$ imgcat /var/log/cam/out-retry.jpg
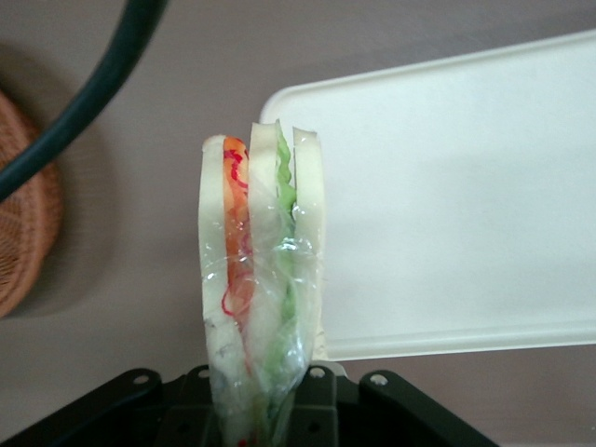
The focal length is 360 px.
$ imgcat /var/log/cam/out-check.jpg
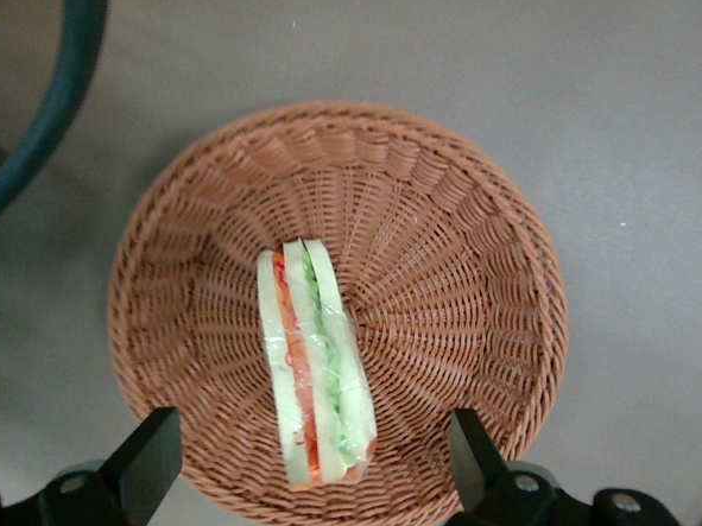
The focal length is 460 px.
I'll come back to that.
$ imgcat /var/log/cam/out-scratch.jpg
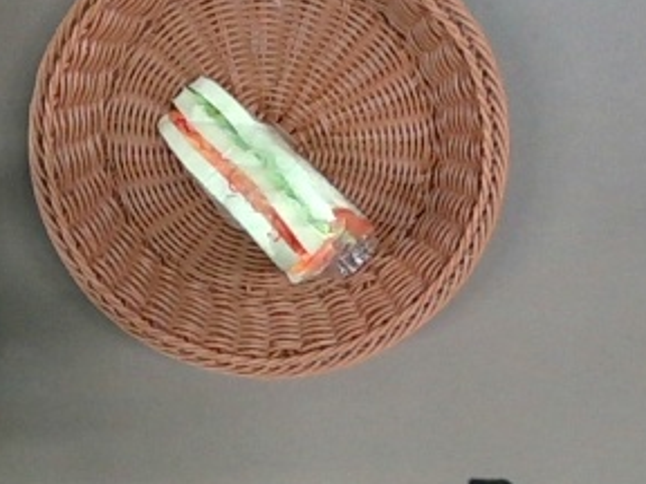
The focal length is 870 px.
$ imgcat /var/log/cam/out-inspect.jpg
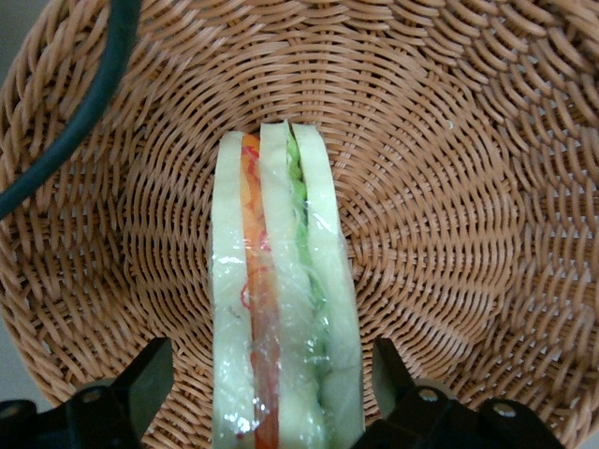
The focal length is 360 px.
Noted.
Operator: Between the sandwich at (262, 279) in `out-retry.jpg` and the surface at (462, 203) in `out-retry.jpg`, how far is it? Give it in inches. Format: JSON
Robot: {"value_in": 10.5}
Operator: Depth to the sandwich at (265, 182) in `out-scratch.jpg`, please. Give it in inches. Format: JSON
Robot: {"value_in": 19.5}
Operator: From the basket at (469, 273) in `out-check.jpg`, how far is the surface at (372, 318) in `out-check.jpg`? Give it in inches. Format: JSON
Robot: {"value_in": 2.9}
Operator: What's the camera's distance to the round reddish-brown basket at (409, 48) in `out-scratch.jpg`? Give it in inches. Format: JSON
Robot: {"value_in": 21.7}
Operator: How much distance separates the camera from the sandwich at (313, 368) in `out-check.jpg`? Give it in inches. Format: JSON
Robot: {"value_in": 10.2}
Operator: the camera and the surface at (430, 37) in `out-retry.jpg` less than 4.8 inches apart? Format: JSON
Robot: {"value": false}
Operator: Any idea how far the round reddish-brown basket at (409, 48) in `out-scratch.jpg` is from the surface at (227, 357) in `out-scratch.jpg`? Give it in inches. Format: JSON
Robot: {"value_in": 9.1}
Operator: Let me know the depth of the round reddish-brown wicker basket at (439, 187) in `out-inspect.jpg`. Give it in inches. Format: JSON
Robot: {"value_in": 7.2}
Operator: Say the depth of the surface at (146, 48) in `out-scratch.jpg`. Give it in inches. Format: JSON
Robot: {"value_in": 21.7}
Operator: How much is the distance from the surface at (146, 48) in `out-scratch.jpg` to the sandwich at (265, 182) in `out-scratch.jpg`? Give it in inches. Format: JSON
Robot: {"value_in": 5.2}
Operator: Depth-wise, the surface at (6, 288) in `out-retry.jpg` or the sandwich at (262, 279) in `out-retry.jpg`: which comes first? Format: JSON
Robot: {"value": "sandwich at (262, 279) in `out-retry.jpg`"}
